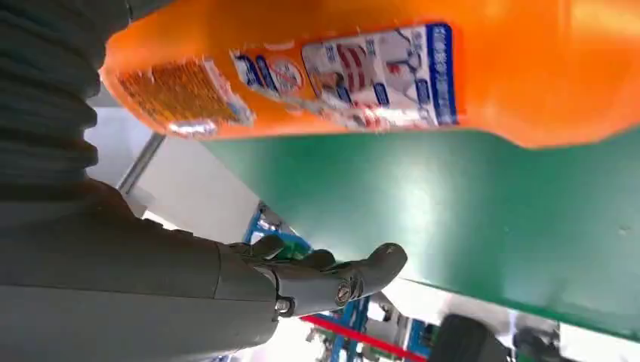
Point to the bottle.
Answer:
[377, 67]

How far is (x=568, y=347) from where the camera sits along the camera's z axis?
51.1 centimetres

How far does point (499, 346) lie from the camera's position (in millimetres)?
802

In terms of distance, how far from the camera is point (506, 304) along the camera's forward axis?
0.53 metres

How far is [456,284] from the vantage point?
1.697ft
